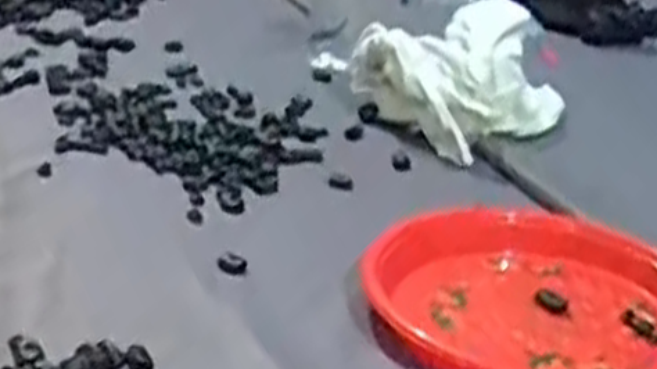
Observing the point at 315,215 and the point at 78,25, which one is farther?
the point at 78,25

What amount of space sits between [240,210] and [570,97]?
36.59 inches

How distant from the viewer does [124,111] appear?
1.098 m

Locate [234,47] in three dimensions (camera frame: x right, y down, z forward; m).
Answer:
(-0.114, -0.168, 1.384)

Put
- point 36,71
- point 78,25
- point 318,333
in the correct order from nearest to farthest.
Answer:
point 318,333 → point 36,71 → point 78,25

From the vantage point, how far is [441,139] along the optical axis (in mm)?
1111

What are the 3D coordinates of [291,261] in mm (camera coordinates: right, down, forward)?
(-28, 59, 854)

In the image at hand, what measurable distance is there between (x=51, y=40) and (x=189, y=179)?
44.9 centimetres

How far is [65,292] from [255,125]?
1.214 feet

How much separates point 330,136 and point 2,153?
313 mm

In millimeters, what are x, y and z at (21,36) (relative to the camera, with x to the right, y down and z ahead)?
(-358, -172, 1334)

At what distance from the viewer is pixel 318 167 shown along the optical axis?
3.397ft

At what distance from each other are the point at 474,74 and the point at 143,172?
1.151ft

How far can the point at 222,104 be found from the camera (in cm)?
116.1

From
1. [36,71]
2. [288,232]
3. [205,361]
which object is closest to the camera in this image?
[205,361]

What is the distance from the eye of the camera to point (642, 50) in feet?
5.062

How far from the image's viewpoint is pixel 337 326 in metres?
0.769

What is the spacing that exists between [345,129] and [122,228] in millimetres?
333

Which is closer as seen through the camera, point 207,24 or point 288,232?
point 288,232

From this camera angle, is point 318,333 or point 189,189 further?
point 189,189

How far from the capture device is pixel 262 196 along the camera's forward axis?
955 mm

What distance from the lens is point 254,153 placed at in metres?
1.030

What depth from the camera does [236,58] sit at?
1350 millimetres
